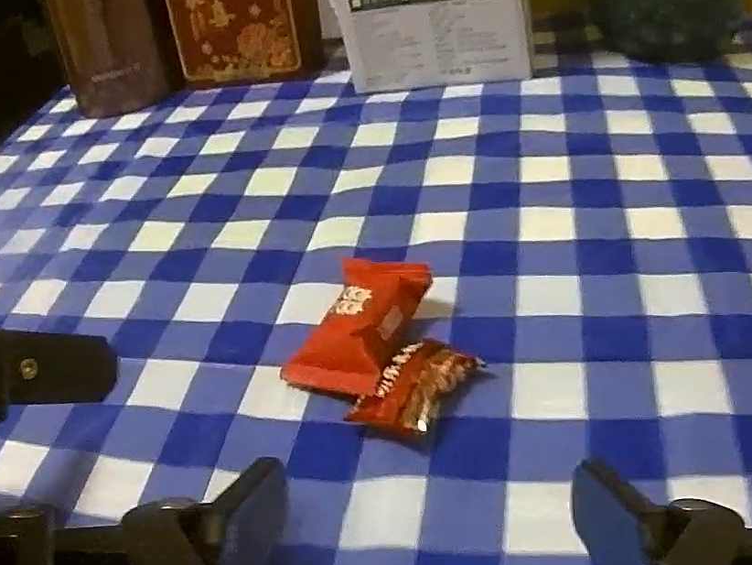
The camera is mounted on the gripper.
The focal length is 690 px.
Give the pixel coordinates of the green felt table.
I don't see a green felt table.
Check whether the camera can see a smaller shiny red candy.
Yes.
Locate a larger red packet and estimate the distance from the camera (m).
x=358, y=327, 0.26 meters
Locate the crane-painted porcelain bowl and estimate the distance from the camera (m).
I can't tell, because I don't see any crane-painted porcelain bowl.
